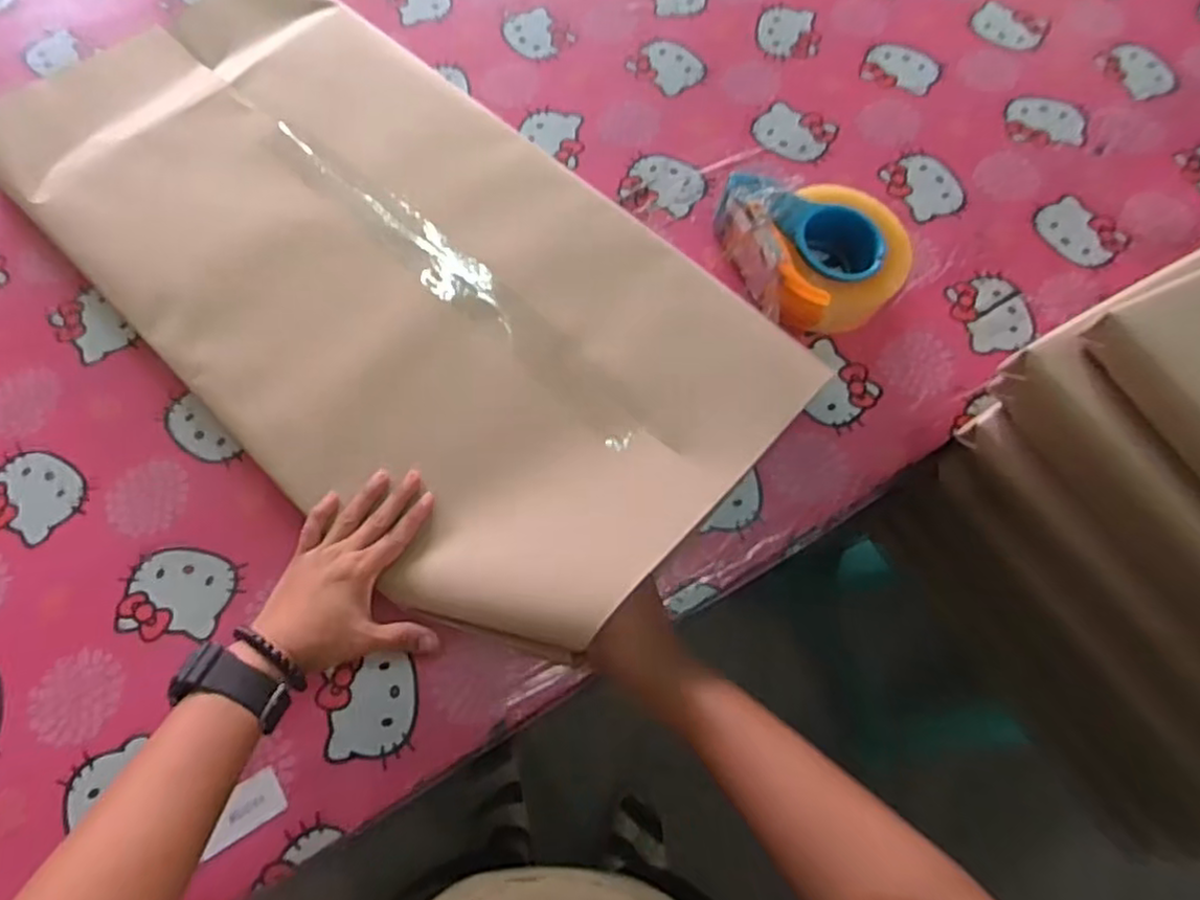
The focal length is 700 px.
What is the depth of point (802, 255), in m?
0.619
